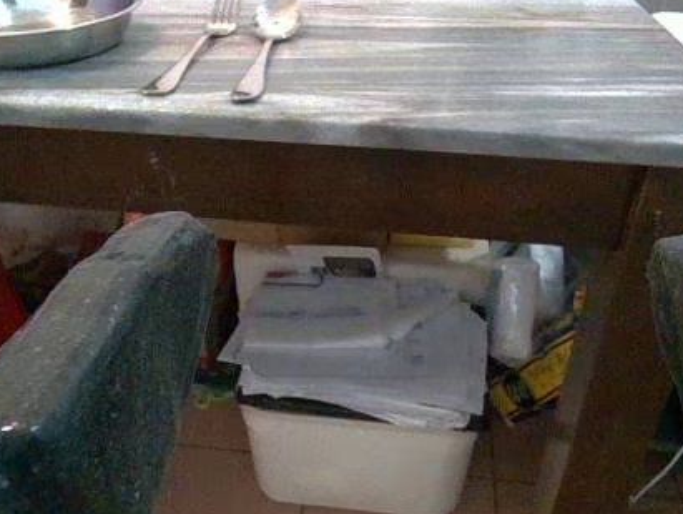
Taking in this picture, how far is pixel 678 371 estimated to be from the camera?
9.5cm

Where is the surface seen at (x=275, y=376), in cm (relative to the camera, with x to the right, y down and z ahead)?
(-9.1, 16.4, 95.2)

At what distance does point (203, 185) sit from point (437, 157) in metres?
0.163

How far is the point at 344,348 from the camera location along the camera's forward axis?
954 millimetres

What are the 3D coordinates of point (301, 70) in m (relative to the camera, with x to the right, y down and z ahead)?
(-0.029, -0.135, 0.484)

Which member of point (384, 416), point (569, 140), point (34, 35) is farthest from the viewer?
point (384, 416)

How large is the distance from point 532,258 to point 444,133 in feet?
2.324

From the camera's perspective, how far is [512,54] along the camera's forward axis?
52.5cm

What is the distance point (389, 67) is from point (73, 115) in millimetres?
221

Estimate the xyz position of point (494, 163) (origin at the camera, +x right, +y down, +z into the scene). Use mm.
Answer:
(98, -60, 428)

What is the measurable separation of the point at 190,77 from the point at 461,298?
67.9cm

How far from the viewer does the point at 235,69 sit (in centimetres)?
48.4

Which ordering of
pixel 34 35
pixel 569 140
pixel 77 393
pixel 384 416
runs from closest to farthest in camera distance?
pixel 77 393 → pixel 569 140 → pixel 34 35 → pixel 384 416

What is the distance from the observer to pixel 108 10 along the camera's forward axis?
55.7 centimetres

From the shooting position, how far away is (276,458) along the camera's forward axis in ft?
3.372

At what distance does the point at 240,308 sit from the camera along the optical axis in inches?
44.23

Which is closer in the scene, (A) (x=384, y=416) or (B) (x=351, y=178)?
(B) (x=351, y=178)

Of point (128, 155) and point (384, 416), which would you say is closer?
point (128, 155)

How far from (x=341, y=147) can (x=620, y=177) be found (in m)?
0.179

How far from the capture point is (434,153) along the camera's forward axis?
42.7 centimetres

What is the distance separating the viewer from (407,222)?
0.469 meters

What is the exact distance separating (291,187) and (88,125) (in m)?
0.137
